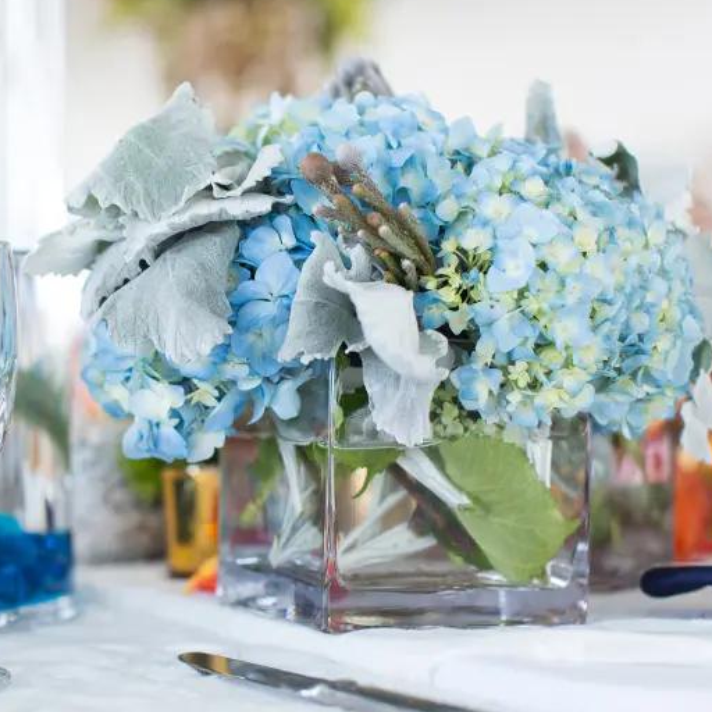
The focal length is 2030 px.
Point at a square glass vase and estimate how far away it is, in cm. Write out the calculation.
Location: (405, 520)
Edges: (221, 512), (586, 526)
Size in pixels = √((586 - 221)² + (526 - 512)²) = 365 px
True size ≈ 15.7 cm
Depth = focal length · true size / size in pixels = 2030 · 15.7 / 365 = 87.3 cm
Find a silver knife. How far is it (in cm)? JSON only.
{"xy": [378, 702], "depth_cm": 72.3}
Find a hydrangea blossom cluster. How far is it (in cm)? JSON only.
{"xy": [378, 277], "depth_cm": 83.9}
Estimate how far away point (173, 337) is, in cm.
83.6
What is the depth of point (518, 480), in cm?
86.1
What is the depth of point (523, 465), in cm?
86.1
